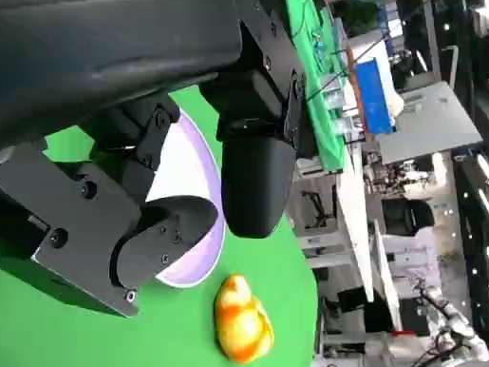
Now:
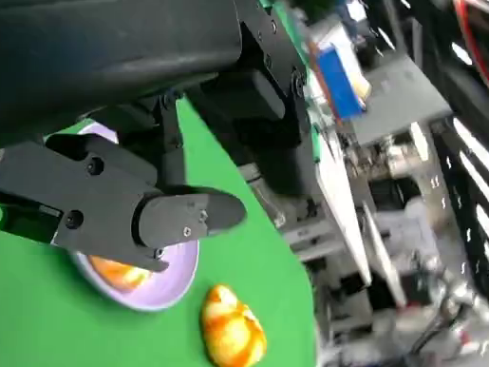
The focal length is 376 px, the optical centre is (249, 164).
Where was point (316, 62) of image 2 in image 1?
[355, 74]
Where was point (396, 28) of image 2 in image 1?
[435, 53]
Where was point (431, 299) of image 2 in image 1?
[428, 330]
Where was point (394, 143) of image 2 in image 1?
[414, 167]
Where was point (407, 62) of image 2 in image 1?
[444, 87]
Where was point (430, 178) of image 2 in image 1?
[445, 208]
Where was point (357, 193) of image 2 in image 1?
[370, 211]
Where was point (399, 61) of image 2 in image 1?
[435, 85]
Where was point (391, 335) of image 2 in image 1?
[382, 358]
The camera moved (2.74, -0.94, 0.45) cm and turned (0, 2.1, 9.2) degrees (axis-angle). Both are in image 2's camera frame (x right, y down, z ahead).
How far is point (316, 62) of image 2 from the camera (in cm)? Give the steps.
Same point in image 1: (355, 74)
Lens distortion: small
Without the rotation = (355, 74) rotated by (0, -2.1, -9.2) degrees = (325, 60)
Shift in x = 325 − 316 = 9 px, too small to triangulate
Depth ≈ 108.3 cm
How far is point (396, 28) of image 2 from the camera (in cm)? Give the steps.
Same point in image 1: (435, 53)
Lens distortion: small
Without the rotation = (435, 53) rotated by (0, -2.1, -9.2) degrees = (399, 28)
Shift in x = 399 − 396 = 3 px, too small to triangulate
Depth ≈ 464.0 cm
